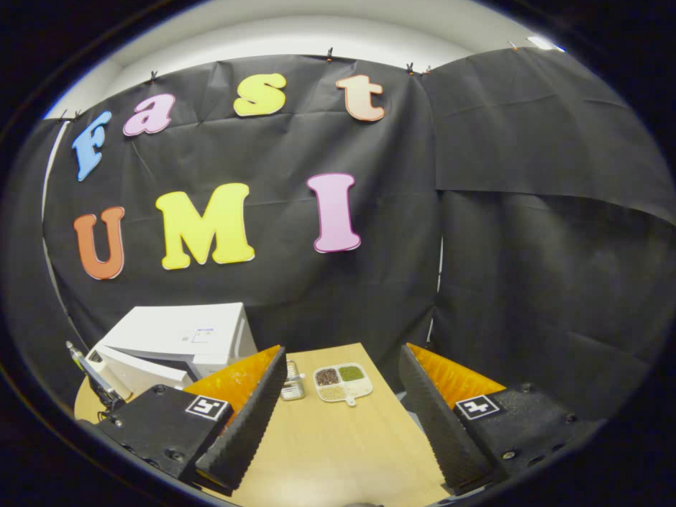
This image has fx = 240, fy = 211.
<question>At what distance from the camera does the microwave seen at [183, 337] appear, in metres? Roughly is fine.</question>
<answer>~0.43 metres</answer>
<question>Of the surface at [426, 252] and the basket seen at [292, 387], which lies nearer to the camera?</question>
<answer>The basket seen at [292, 387]</answer>
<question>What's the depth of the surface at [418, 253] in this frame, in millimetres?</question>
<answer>~914 millimetres</answer>
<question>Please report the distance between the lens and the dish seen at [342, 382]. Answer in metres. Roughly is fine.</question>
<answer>~0.57 metres</answer>
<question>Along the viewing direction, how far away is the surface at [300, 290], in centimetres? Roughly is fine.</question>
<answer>~83 centimetres</answer>
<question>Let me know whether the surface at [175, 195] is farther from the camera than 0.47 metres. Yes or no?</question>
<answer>Yes</answer>
